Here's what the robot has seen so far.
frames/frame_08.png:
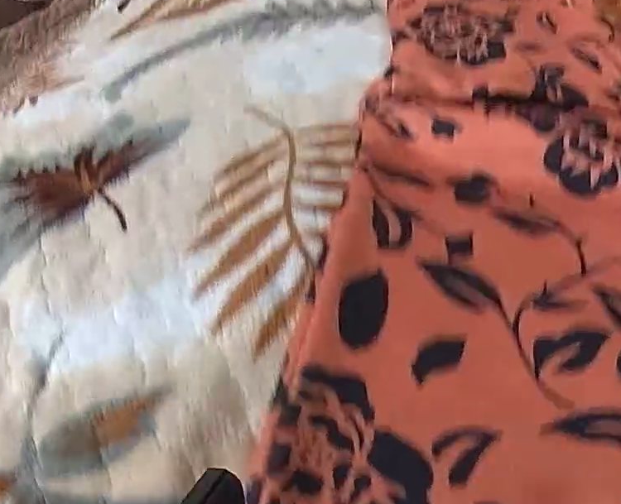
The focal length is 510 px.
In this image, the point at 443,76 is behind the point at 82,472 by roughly 10 centimeters.
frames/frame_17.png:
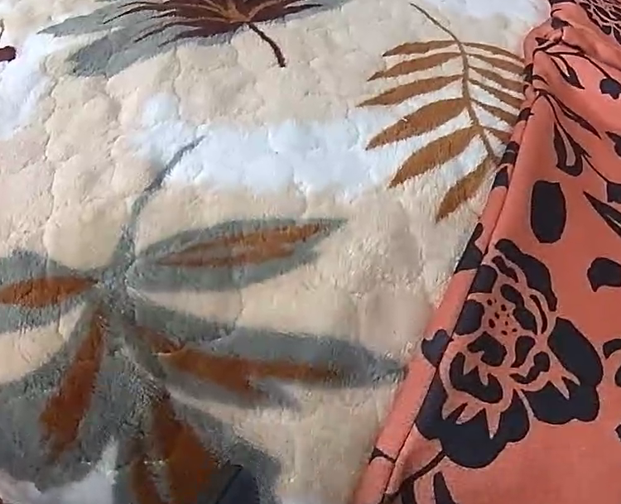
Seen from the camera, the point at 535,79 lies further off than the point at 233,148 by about 4 centimeters.
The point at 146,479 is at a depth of 13 centimeters.
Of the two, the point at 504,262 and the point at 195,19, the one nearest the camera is the point at 504,262.
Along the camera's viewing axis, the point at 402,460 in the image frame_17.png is 12 centimeters out.
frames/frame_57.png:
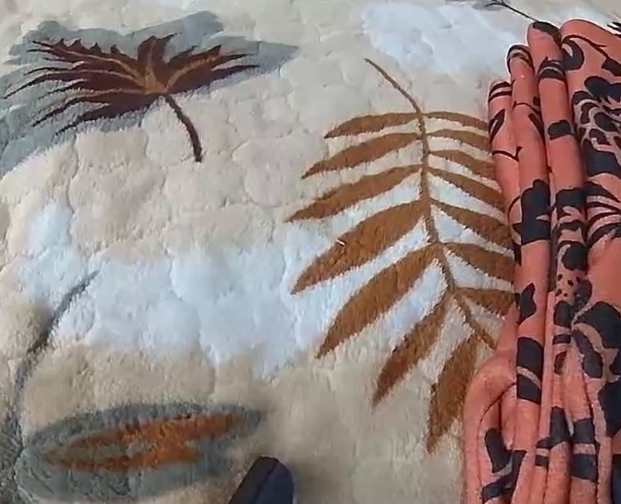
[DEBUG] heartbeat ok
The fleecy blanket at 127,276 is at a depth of 15 centimeters.
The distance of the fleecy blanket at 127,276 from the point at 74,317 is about 2 centimeters.
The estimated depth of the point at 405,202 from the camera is 17 centimeters.
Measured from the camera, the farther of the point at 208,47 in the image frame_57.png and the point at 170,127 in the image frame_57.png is the point at 208,47 in the image frame_57.png.
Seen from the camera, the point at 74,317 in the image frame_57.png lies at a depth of 14 centimeters.
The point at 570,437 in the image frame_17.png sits 13 centimeters from the camera.
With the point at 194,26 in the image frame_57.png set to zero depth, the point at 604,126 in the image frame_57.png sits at -9 centimeters.
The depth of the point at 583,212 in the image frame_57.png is 14 centimeters.
